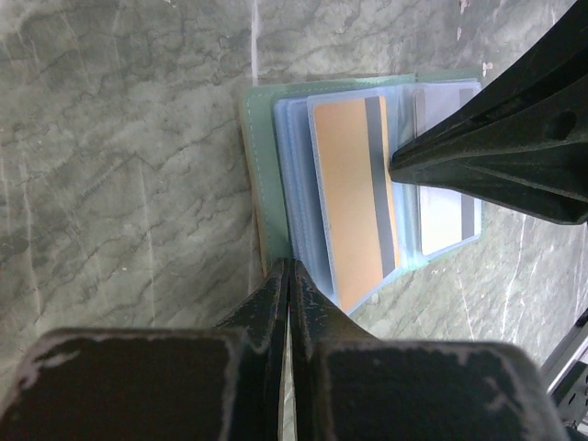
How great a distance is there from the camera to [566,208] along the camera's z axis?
0.146m

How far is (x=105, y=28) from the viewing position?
10.9 centimetres

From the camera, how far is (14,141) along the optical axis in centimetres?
10.2

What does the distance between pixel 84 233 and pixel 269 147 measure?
7.2 cm

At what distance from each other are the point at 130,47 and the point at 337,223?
0.100 metres

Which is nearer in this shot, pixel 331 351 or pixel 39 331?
pixel 331 351

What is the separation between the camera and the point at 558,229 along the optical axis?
30.8 centimetres

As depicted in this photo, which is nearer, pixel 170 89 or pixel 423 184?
pixel 170 89

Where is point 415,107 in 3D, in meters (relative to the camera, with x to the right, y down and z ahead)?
(0.061, -0.057, 0.178)

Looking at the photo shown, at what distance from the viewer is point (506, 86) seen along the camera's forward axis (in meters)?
0.125

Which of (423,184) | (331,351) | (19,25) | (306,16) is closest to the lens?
(331,351)

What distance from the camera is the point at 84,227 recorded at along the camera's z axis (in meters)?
0.114

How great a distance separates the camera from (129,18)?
11.2 centimetres

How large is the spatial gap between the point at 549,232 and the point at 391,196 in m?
0.209

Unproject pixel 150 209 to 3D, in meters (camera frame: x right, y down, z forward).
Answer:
(-0.050, -0.005, 0.124)

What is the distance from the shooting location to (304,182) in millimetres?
146

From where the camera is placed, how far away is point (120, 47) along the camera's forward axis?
0.368 feet

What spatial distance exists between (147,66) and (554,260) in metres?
0.351

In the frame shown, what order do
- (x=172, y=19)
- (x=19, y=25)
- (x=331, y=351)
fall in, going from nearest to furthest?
1. (x=331, y=351)
2. (x=19, y=25)
3. (x=172, y=19)

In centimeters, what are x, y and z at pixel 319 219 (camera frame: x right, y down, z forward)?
(1.1, -0.2, 15.1)

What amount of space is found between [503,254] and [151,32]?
0.865ft

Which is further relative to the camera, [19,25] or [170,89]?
[170,89]

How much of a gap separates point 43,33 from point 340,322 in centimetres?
11.5
